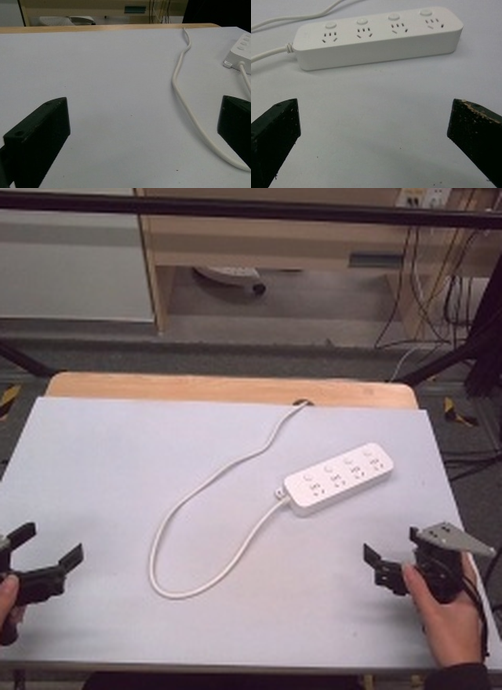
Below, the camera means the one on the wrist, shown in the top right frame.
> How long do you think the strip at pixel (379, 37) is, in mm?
196 mm
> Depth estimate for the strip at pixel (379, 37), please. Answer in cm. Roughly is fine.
20 cm
